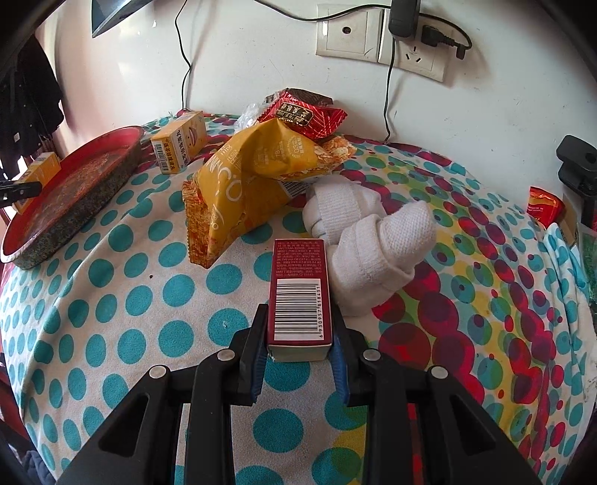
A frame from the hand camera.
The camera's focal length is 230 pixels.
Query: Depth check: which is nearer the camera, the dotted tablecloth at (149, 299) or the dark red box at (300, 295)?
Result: The dark red box
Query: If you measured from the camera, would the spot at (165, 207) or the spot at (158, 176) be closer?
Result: The spot at (165, 207)
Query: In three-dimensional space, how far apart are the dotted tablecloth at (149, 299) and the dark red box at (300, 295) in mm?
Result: 107mm
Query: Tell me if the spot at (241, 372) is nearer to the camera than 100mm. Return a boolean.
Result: True
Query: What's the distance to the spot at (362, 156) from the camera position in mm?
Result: 253mm
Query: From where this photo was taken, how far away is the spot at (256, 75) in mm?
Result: 279mm
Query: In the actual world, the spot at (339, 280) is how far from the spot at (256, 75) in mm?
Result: 351mm
